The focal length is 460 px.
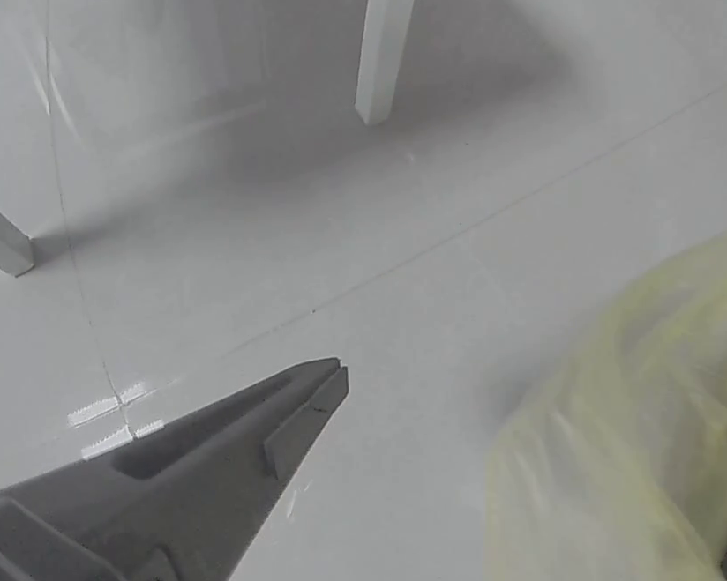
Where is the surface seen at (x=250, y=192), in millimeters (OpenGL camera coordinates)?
(-97, 77, -395)

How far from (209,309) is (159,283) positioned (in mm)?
45

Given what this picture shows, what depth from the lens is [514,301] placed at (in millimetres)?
379

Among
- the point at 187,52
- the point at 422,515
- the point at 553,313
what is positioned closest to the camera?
the point at 422,515

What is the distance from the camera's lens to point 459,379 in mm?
362

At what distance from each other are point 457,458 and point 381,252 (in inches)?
6.65

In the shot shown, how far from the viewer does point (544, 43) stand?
46.9cm

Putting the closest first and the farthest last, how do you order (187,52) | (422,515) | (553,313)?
(422,515) < (553,313) < (187,52)

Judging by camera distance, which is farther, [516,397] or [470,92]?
[470,92]

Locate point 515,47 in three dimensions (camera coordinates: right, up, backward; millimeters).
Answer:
(166, 281, -463)

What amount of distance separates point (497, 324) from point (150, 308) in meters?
0.269

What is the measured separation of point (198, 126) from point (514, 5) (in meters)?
0.407

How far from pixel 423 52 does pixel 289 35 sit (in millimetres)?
146

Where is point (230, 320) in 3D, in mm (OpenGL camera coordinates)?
(-100, -25, -367)

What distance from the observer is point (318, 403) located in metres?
0.101

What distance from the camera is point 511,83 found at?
1.464 ft

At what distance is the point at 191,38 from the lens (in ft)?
1.432

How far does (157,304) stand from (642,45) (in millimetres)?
648

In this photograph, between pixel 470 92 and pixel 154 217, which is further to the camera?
pixel 470 92

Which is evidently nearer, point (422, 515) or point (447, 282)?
point (422, 515)

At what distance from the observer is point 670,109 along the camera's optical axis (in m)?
0.454

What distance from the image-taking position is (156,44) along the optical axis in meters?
0.431

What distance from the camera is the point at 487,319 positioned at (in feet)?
1.229
